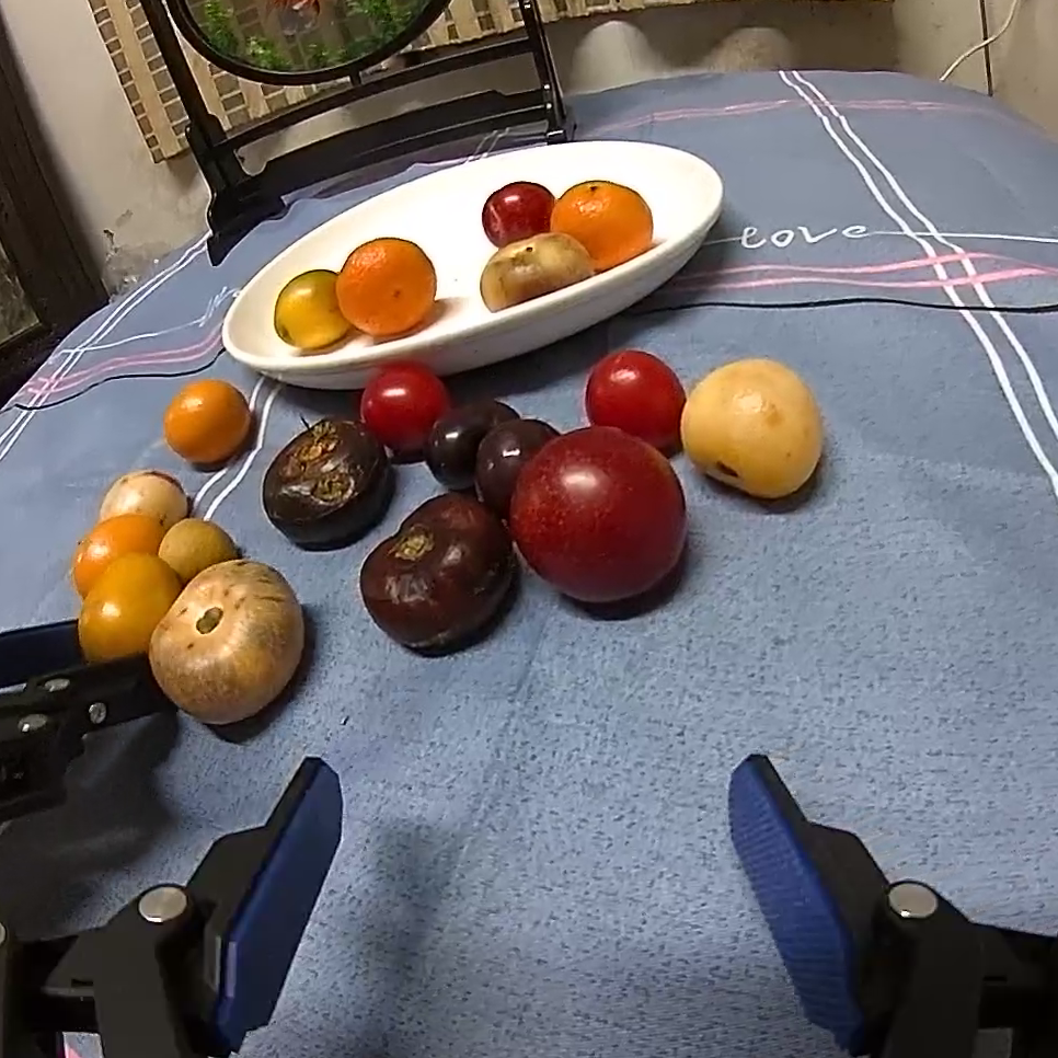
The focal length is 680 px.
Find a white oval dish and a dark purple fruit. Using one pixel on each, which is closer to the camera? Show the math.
White oval dish: at (436, 208), depth ≈ 37.2 cm
Dark purple fruit: at (436, 584), depth ≈ 16.0 cm
Comparison: 16.0 < 37.2
Closer: dark purple fruit
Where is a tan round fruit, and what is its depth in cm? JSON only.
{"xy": [229, 643], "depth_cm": 15.8}
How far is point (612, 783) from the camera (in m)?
0.136
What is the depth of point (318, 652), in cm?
18.1
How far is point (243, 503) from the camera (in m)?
0.243
